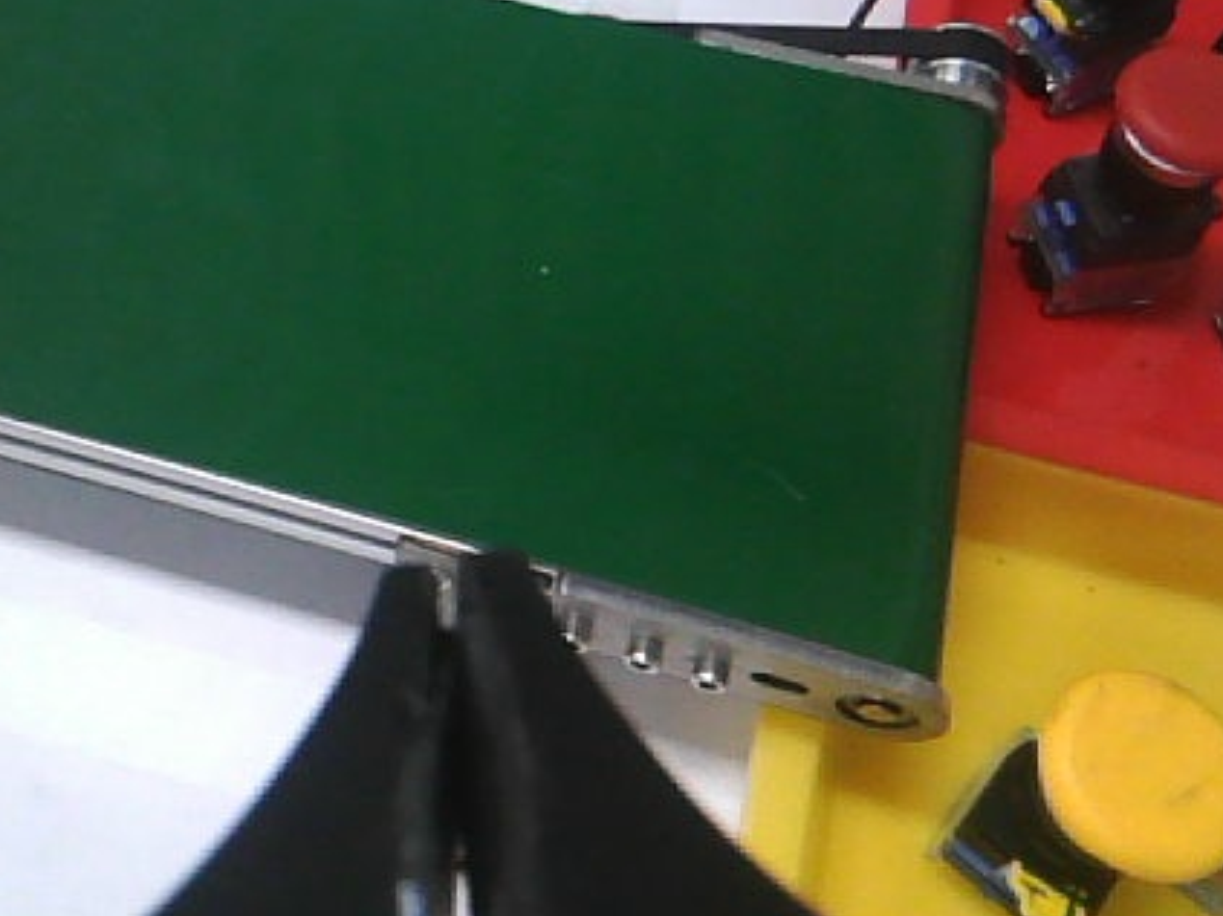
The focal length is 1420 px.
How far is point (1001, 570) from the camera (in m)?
0.364
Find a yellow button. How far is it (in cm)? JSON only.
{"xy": [1149, 787], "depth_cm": 26.0}
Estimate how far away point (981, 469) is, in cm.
35.5
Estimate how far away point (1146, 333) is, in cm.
40.2
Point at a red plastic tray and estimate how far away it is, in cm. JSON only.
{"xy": [1134, 397], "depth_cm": 39.1}
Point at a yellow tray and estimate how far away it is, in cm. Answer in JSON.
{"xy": [1082, 570], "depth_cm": 36.4}
